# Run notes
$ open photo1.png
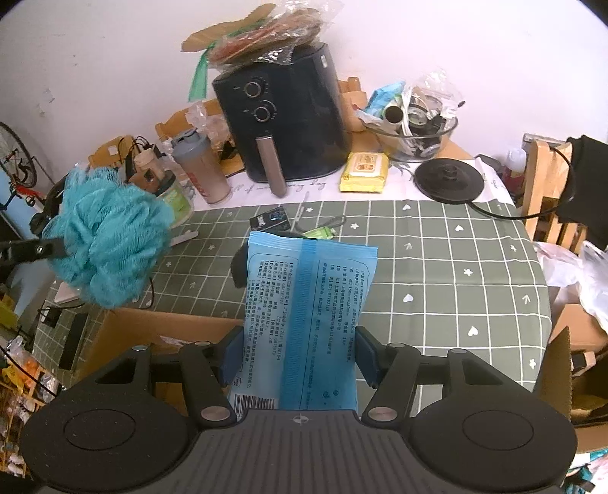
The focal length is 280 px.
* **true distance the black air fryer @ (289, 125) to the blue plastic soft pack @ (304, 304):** 19.0 inches.
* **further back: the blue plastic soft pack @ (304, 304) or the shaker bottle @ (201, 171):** The shaker bottle.
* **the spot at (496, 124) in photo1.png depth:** 25.7 inches.
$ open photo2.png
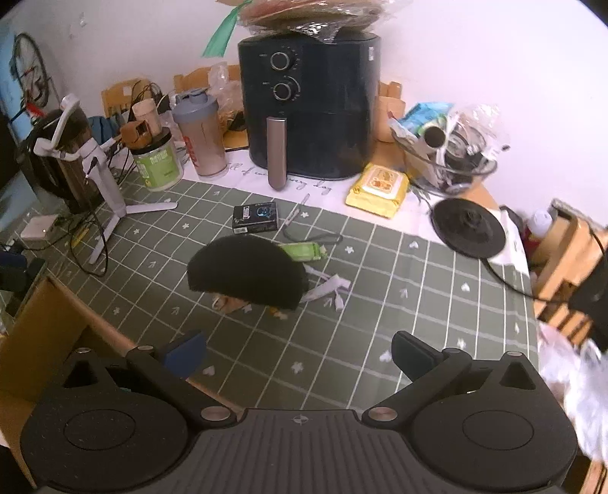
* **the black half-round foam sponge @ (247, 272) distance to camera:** 11.7 inches.
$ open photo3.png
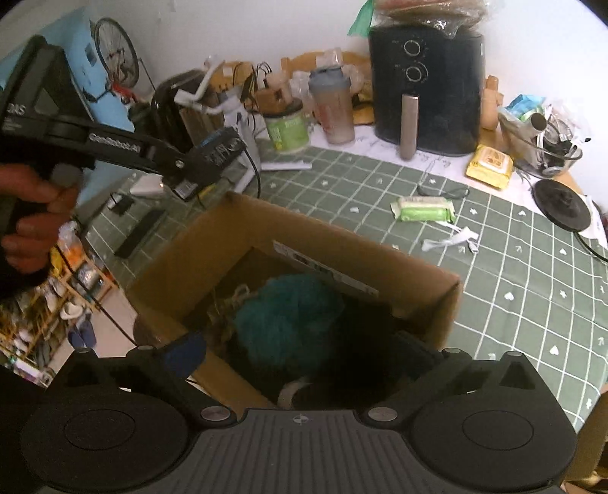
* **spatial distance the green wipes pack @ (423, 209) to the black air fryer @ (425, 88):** 10.0 inches.
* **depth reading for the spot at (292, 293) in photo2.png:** 12.0 inches.
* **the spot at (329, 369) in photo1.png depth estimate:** 4.9 inches.
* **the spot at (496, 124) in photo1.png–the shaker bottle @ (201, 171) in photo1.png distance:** 34.0 inches.
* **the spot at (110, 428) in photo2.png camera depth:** 1.7 inches.
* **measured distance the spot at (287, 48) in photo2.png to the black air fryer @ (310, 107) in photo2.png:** 4.4 inches.
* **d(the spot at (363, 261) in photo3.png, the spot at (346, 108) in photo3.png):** 18.3 inches.
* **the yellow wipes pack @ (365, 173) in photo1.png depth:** 21.3 inches.
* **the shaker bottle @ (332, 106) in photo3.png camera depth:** 21.4 inches.
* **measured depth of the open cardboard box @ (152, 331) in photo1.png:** 12.9 inches.
